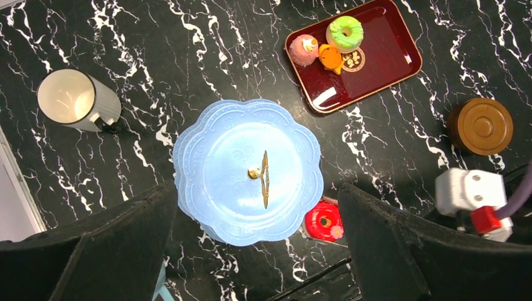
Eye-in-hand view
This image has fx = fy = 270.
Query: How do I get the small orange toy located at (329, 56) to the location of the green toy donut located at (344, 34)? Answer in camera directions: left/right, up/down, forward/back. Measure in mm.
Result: 33 right; 48 up; 14 forward
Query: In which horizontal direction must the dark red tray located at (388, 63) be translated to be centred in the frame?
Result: left
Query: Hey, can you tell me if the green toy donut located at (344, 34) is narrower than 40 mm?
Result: No.
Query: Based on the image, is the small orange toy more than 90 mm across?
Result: No.
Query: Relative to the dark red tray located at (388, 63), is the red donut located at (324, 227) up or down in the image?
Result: down
